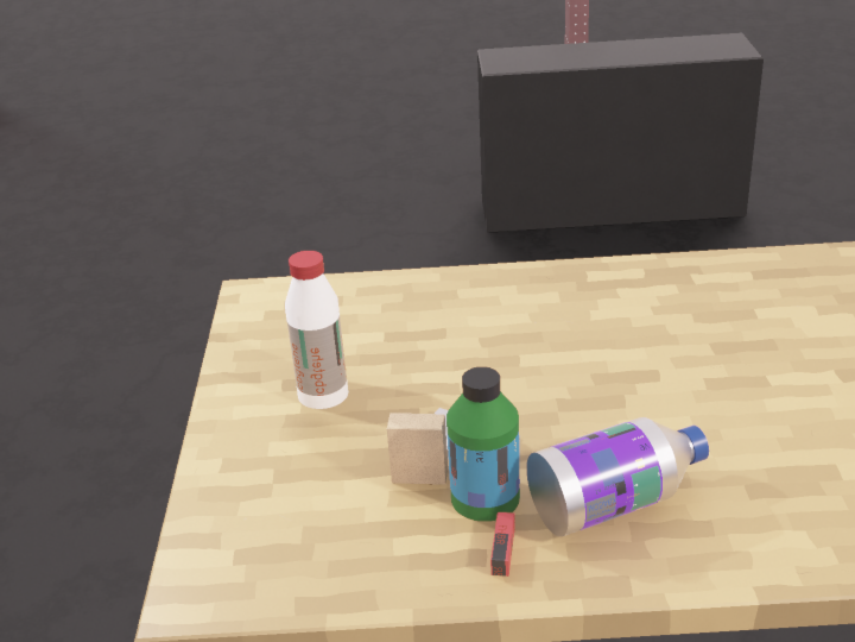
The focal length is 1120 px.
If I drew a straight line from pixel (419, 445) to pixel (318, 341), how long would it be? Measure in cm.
About 15 centimetres.
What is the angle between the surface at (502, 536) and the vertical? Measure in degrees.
About 90 degrees.
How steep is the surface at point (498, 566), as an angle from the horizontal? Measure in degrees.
About 89 degrees.
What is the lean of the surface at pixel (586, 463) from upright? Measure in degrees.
About 68 degrees.
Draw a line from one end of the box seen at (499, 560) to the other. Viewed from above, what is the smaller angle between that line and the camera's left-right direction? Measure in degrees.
About 81 degrees.
